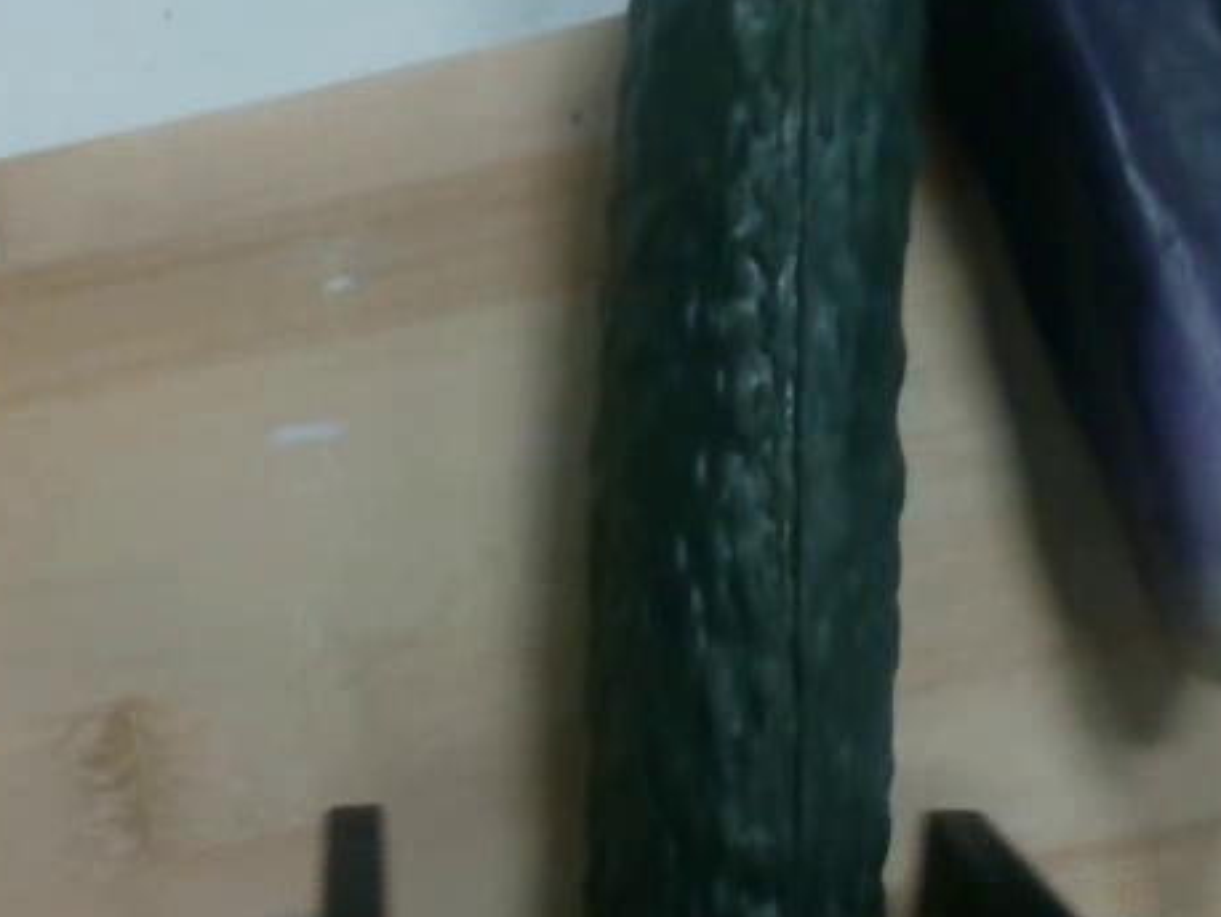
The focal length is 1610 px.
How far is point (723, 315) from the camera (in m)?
0.193
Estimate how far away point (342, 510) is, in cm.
23.0
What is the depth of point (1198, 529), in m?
0.196
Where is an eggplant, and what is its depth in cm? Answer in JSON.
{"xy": [1089, 62], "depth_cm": 20.7}
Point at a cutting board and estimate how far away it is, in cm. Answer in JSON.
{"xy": [33, 529], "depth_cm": 23.2}
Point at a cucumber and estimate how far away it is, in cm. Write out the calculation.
Pixel: (745, 502)
Opposite edges: (589, 527), (895, 536)
Size in pixels = sqrt((895 - 589)^2 + (536 - 527)^2) = 306 px
Actual size: about 3.6 cm
Depth = focal length * actual size / size in pixels = 1610 * 3.6 / 306 = 18.9 cm
